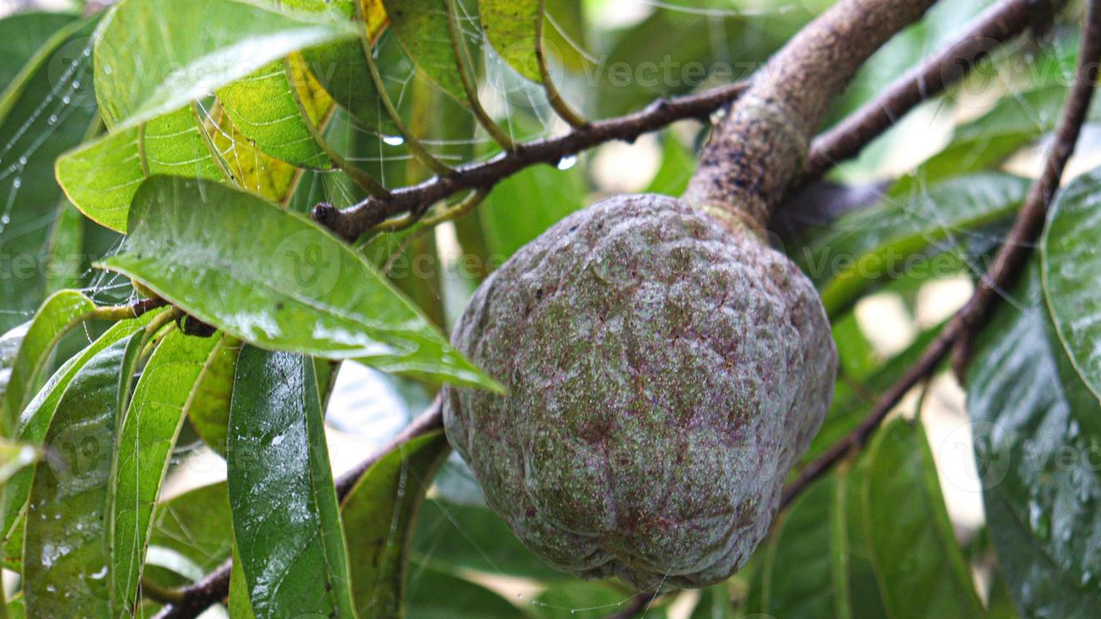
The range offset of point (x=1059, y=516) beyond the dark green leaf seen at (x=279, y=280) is 17 centimeters.
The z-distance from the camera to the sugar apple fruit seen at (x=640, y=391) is 31 centimeters.
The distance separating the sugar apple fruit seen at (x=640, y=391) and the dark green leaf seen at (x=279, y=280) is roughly 9 centimeters.
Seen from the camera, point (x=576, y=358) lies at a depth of 31 centimeters.
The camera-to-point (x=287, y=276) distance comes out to 27 centimeters.
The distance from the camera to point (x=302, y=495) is 30 centimeters.
